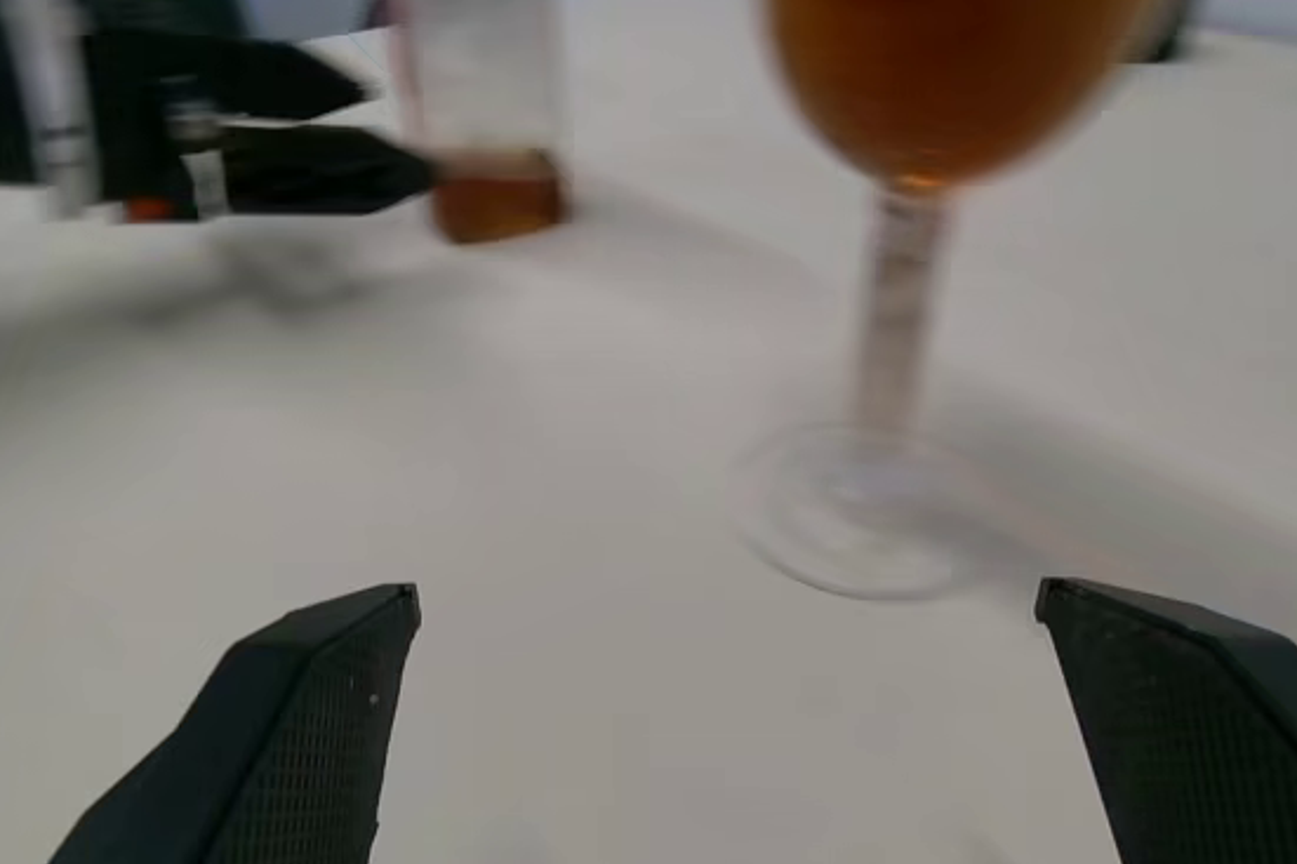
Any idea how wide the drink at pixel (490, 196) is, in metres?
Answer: 0.032 m
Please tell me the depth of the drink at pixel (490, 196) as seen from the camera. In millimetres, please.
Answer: 360 mm
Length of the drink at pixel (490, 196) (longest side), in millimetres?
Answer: 52 mm
